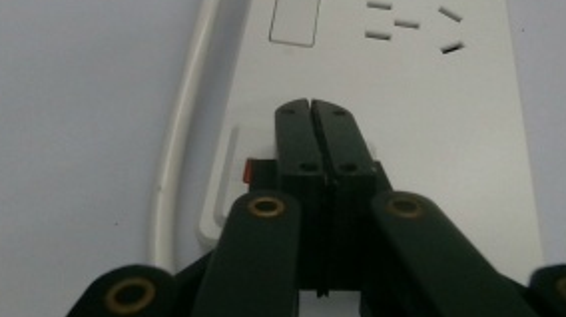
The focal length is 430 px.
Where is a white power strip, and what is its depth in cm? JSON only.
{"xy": [377, 36], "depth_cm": 13.8}
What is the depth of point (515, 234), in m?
0.11
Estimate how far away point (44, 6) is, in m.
0.17
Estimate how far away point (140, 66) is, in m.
0.16
